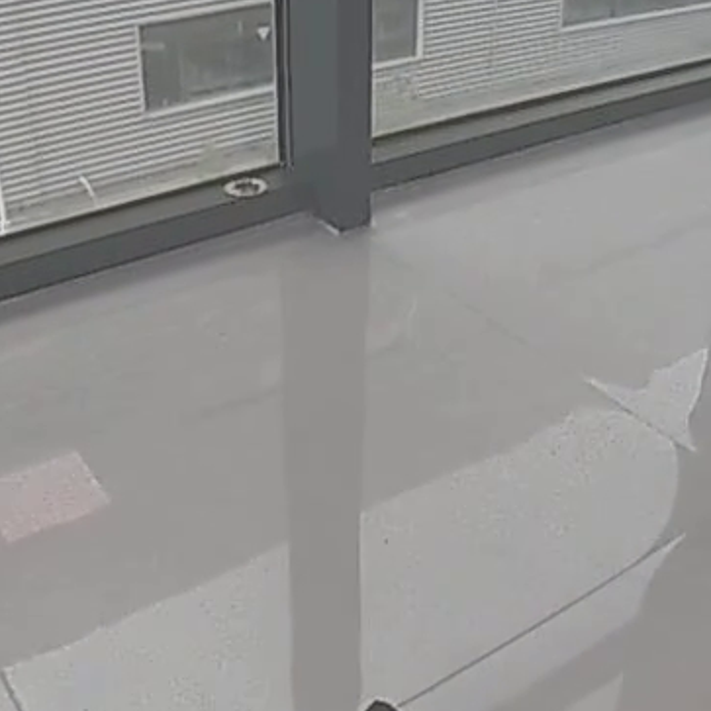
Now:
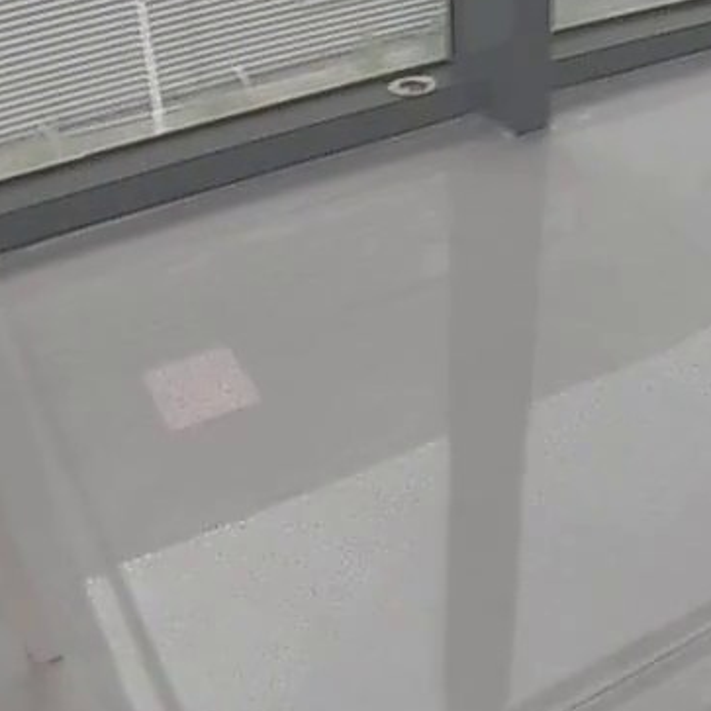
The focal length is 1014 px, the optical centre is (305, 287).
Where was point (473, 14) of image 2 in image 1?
[299, 121]
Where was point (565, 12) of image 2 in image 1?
[385, 119]
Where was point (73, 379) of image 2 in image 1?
out of view
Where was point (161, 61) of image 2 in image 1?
[5, 172]
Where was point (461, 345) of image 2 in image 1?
[290, 414]
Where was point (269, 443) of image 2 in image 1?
[119, 502]
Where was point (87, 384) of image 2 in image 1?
out of view
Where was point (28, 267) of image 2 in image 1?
out of view
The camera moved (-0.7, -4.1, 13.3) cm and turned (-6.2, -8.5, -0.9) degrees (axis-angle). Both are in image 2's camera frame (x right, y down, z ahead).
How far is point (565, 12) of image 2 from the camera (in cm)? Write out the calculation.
In image 1: (385, 119)
Lens distortion: too large to triangulate
Depth ≈ 162.2 cm
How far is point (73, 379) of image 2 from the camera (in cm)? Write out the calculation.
In image 1: out of view, so can't triangulate
Depth ≈ 111.6 cm
